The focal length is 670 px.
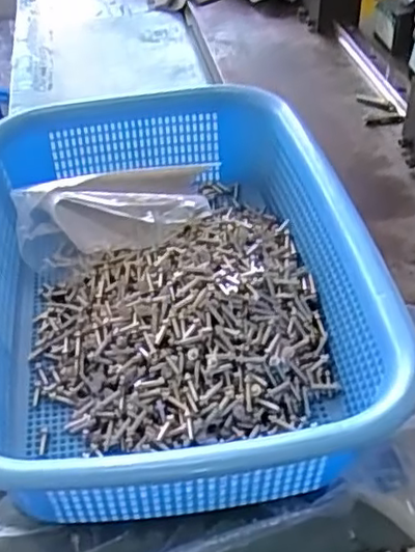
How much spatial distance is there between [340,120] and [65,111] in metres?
0.218

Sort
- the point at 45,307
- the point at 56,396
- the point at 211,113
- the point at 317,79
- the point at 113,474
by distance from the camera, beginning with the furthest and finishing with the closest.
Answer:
the point at 317,79 > the point at 211,113 > the point at 45,307 > the point at 56,396 > the point at 113,474

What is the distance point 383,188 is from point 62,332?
0.234m

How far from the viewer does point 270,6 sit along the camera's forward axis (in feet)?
2.238

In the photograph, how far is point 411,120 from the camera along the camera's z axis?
48.1 centimetres

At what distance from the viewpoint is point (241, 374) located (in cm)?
33.7

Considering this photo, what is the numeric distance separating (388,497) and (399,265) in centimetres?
15.2

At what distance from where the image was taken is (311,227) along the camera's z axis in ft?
1.340

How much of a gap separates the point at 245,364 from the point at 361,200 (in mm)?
169

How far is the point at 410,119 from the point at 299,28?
0.723 ft

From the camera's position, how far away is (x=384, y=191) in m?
0.456

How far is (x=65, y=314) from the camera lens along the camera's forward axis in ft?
1.275

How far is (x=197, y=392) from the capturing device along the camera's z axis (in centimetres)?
33.1

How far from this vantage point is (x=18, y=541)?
29.7cm

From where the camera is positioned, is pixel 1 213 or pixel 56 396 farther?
pixel 1 213

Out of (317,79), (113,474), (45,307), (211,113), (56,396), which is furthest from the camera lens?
(317,79)

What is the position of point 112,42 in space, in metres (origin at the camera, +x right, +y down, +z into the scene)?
(-0.103, -0.253, 0.710)

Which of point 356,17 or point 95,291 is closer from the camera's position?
point 95,291

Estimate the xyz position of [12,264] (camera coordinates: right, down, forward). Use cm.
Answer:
(-12.5, -0.8, 42.1)

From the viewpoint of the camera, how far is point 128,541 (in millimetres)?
298

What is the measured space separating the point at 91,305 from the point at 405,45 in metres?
0.377

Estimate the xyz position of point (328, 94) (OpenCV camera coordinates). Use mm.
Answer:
(100, -151, 564)

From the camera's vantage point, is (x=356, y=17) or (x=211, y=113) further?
(x=356, y=17)
